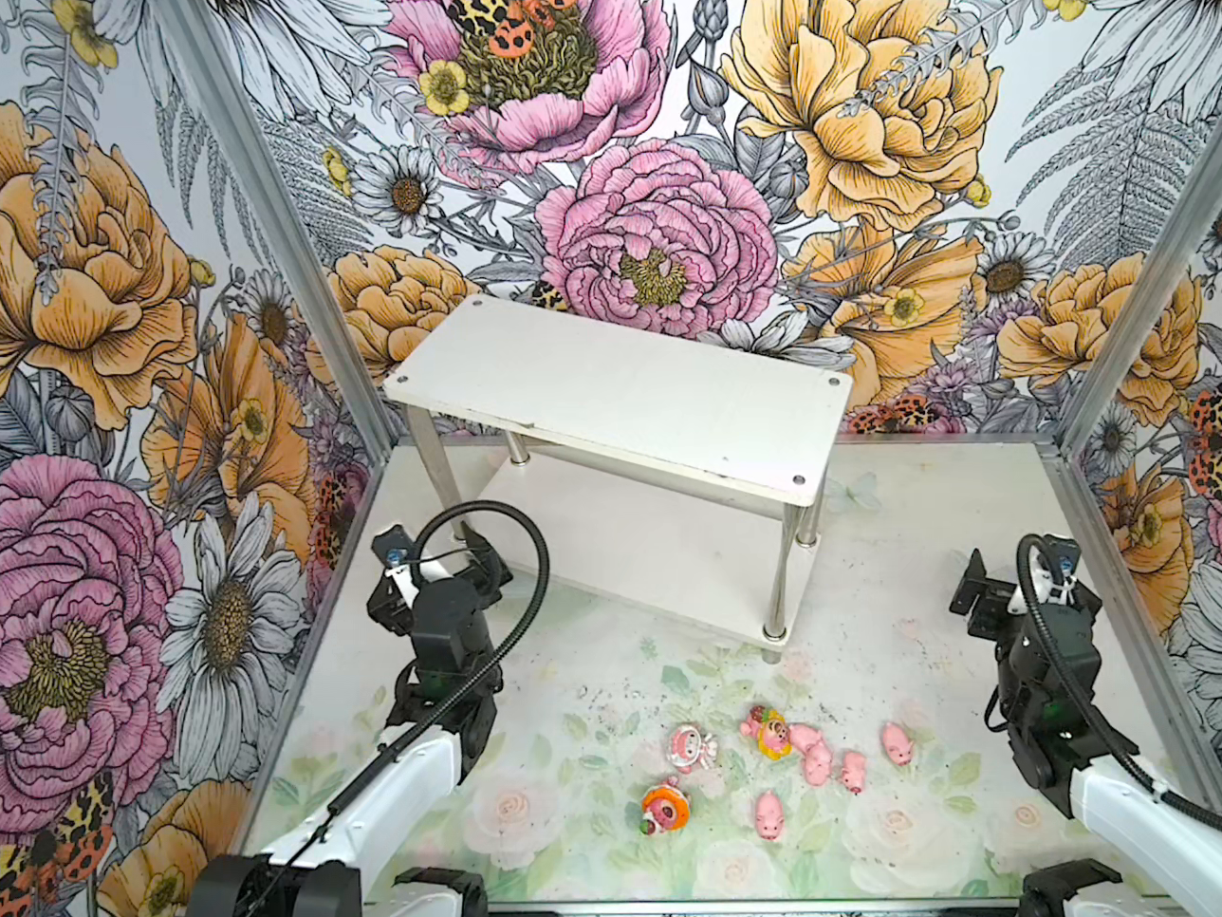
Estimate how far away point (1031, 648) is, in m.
0.639
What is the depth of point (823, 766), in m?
0.854
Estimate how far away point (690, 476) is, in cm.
72.7
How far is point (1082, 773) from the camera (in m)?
0.593
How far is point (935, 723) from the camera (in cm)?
93.4
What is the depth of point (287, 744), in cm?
89.3
